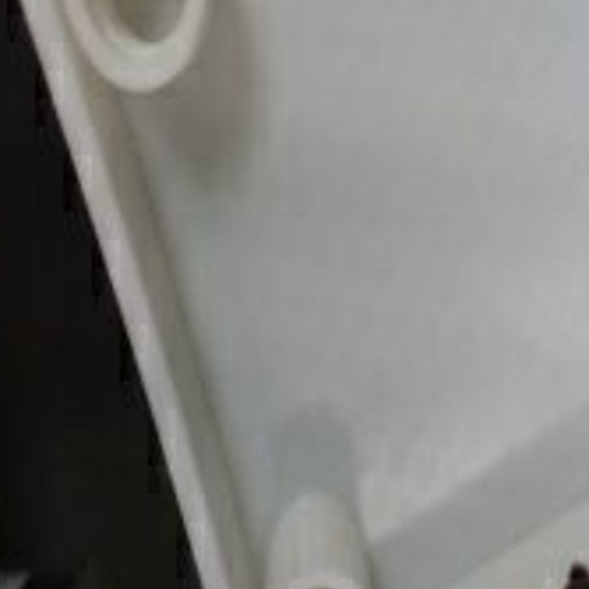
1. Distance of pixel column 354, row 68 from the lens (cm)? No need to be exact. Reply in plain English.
About 15cm from the camera.
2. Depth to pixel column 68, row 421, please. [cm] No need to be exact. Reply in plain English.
Roughly 17cm from the viewpoint.
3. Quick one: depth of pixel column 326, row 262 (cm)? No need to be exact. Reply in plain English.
It's 16cm away.
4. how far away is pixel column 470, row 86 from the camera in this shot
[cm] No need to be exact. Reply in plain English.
Roughly 16cm.
